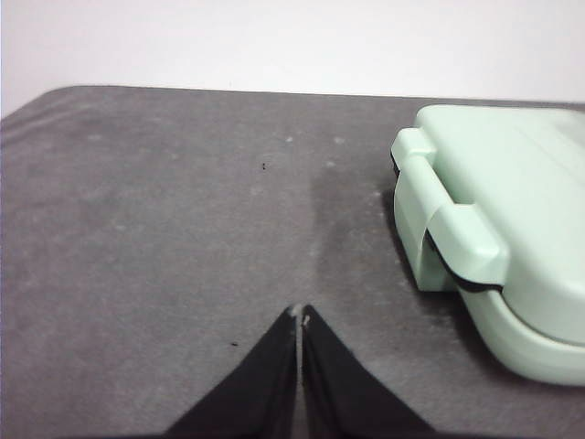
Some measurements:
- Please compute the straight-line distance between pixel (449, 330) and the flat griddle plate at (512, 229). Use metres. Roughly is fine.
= 0.09
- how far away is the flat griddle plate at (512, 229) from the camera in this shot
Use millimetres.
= 219
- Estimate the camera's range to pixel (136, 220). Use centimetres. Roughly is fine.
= 36
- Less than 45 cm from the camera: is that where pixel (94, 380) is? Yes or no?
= yes
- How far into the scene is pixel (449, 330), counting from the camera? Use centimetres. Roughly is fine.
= 27
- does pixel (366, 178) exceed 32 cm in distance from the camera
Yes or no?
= yes
